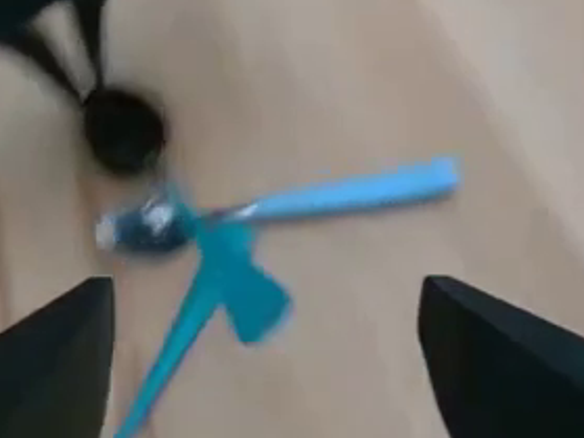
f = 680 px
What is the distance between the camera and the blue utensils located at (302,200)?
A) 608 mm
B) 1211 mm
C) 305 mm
C) 305 mm
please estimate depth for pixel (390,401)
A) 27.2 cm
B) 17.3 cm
A) 27.2 cm
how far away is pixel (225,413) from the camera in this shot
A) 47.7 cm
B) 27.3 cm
B) 27.3 cm
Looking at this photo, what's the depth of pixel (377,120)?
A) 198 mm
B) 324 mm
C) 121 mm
B) 324 mm
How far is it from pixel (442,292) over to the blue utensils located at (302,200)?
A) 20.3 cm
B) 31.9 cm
A) 20.3 cm
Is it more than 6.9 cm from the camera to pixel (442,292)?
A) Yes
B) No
A) Yes
